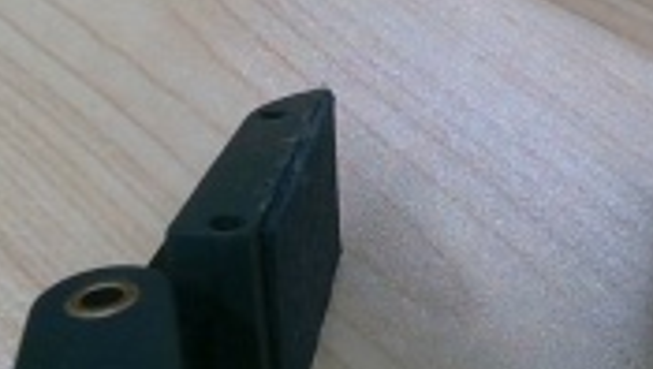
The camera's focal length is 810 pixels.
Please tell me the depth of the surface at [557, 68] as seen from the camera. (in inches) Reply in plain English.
The surface at [557, 68] has a depth from the camera of 4.6 in.
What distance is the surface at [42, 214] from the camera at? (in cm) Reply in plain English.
The depth of the surface at [42, 214] is 11.8 cm.
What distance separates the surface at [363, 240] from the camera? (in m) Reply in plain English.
Measured from the camera, the surface at [363, 240] is 0.110 m away.
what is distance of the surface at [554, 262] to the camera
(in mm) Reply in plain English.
Along the camera's viewing axis, the surface at [554, 262] is 105 mm out.
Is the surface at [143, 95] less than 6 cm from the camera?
Nope
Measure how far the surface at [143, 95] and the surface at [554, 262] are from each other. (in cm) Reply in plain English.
The surface at [143, 95] and the surface at [554, 262] sit about 6.5 cm from each other.
